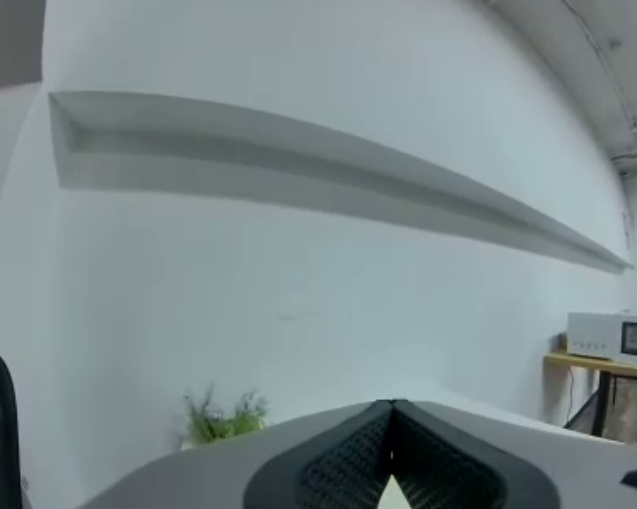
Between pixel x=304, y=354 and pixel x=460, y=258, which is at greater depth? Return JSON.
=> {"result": "pixel x=460, y=258"}
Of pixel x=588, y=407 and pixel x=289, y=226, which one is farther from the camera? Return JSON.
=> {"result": "pixel x=588, y=407"}
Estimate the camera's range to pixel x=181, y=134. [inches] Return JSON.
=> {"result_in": 24.4}
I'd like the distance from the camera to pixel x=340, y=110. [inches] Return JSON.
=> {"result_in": 23.3}
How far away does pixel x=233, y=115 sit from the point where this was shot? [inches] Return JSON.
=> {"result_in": 21.5}
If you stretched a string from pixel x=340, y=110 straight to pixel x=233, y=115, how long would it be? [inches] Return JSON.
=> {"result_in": 9.7}
